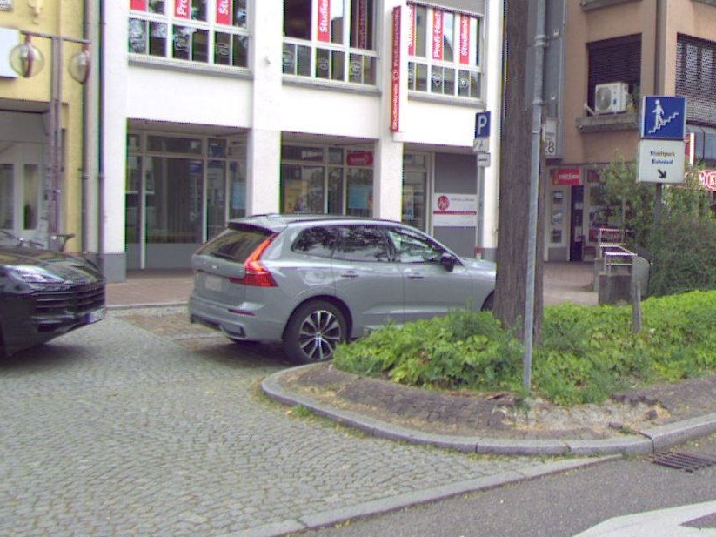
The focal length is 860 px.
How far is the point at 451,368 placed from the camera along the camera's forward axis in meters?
7.27

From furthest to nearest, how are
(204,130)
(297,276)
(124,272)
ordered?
(204,130) > (124,272) > (297,276)

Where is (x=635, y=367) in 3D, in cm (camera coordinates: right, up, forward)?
(253, -88, 766)

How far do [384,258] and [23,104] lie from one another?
10.4 m

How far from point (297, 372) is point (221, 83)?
1075 cm

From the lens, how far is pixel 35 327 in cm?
940

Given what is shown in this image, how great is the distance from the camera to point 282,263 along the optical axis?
32.2ft

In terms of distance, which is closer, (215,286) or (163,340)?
(215,286)

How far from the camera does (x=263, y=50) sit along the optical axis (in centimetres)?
1852

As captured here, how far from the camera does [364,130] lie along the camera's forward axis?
65.4 feet

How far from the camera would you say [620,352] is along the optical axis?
7672 mm

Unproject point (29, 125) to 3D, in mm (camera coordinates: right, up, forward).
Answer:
(-6485, 2795, 18677)

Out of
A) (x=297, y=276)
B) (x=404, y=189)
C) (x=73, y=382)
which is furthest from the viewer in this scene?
(x=404, y=189)

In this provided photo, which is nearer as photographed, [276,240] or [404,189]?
[276,240]

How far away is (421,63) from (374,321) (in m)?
15.5

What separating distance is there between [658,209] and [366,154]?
23.9 ft

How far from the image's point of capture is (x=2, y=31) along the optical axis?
52.8 ft

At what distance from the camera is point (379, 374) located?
26.6 feet

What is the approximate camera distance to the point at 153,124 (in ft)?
62.7

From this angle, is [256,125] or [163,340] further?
[256,125]

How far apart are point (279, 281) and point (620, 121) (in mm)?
15846

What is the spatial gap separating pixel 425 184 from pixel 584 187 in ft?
19.8

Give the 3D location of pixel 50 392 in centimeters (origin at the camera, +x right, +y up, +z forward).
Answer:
(-280, -109, 869)
